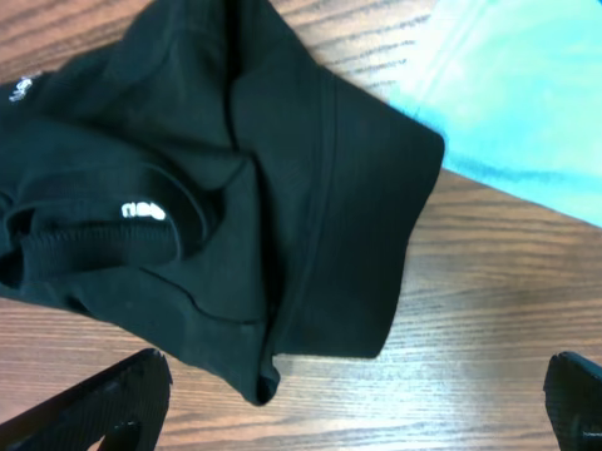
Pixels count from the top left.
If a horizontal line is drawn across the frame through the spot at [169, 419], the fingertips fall above it.
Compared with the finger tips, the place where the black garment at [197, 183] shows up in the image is higher.
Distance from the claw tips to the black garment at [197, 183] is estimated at 145 millimetres.
